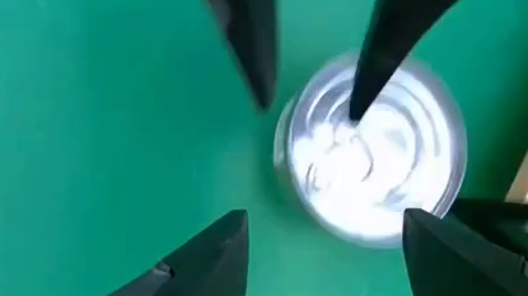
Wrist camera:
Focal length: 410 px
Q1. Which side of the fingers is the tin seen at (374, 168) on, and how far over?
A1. About 2.4 centimetres to the right, I think.

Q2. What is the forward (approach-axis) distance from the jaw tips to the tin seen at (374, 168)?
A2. 5.8 centimetres from the fingertips.

